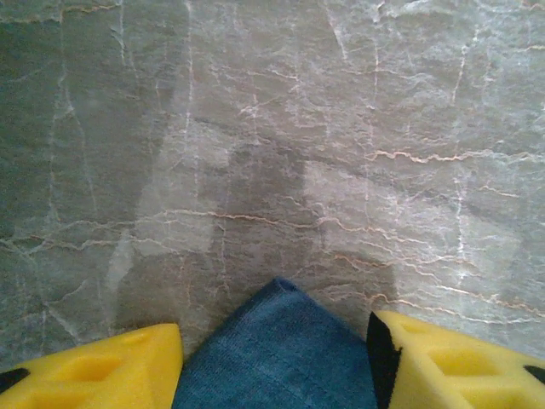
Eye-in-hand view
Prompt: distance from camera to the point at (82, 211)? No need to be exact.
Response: 0.09 m

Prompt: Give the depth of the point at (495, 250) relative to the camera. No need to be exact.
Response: 0.10 m

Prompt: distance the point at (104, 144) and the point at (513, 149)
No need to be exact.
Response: 0.12 m

